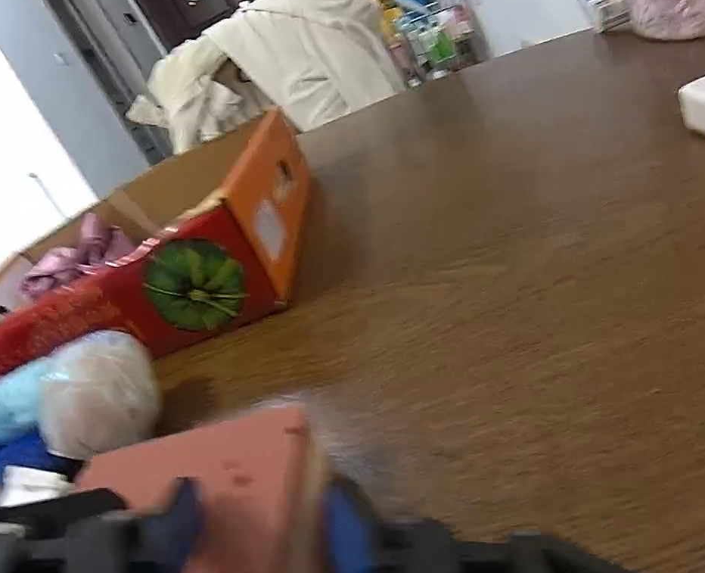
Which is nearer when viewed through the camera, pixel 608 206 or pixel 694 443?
pixel 694 443

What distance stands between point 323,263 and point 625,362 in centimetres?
19.6

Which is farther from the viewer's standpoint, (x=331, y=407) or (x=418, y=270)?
(x=418, y=270)

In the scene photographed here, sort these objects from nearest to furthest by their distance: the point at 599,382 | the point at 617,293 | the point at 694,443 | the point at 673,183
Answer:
the point at 694,443
the point at 599,382
the point at 617,293
the point at 673,183

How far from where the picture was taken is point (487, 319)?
226 mm

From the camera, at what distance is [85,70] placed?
3081 millimetres

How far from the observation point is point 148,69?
13.072 ft

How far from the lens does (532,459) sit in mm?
161

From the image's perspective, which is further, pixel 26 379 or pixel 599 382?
pixel 26 379

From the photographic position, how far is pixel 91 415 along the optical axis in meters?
0.22

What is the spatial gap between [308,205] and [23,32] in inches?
120.62

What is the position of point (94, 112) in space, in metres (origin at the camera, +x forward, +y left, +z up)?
(3.018, 1.500, 1.093)

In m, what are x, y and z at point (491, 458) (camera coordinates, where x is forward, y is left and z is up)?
(0.169, -0.045, -0.053)

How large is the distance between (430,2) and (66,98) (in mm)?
2014

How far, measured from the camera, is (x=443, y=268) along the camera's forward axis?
0.899ft

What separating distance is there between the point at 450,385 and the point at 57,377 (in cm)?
17.0

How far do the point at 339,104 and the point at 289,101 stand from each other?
10.3 cm

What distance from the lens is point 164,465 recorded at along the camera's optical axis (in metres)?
0.16

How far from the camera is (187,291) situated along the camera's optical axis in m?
0.29

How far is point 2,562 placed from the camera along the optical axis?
0.07 m

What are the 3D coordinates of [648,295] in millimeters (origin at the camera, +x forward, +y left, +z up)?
(197, -115, 0)

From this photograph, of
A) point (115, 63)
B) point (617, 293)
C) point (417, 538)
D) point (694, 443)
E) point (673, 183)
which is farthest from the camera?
point (115, 63)

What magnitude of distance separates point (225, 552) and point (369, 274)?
7.46 inches
